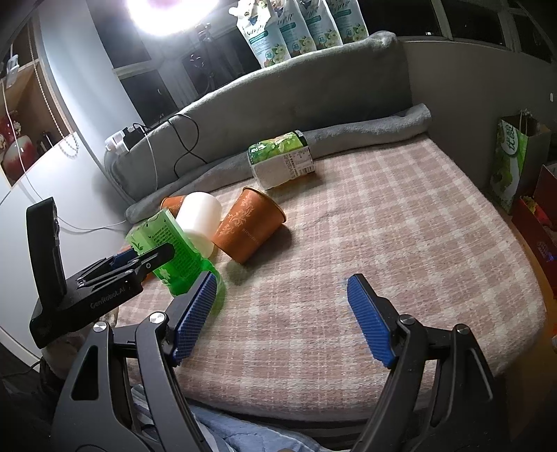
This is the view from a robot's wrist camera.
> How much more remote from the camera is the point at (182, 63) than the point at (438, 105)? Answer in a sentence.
That's about 59.2 centimeters.
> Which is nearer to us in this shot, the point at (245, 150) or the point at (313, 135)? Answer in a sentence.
The closer one is the point at (313, 135).
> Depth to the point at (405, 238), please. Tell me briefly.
Close to 20.5 centimeters.
